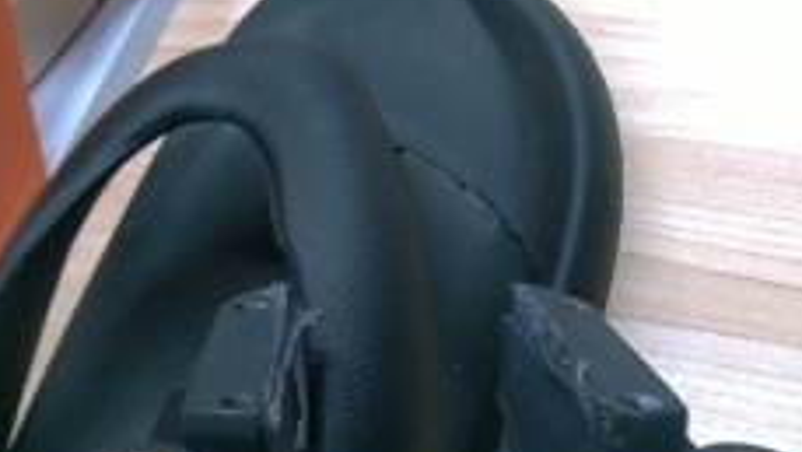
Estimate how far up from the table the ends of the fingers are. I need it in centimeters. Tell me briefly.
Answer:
To bring its tips level with the table, the hand must descend 5.7 centimetres.
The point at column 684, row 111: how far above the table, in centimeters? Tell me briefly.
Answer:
The point at column 684, row 111 is 0.0 centimetres above the table.
